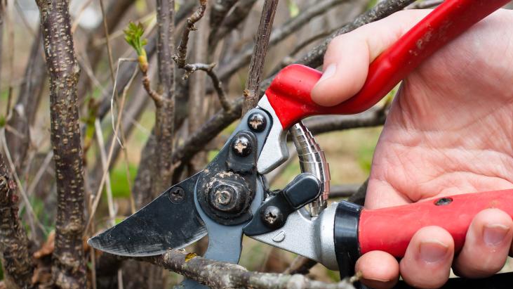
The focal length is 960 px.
**Question:** How far off is the red shear handle at (466, 208) from whoever took this picture?
**Answer:** 13.2 inches

**Question:** Please compute the straight-line distance between the metal spring at (312, 164) and the red shear handle at (466, 208).
**Answer:** 2.3 inches

**Question:** Is the metal spring at (312, 164)'s width under 0.9 inches? (yes/no)
**Answer:** yes

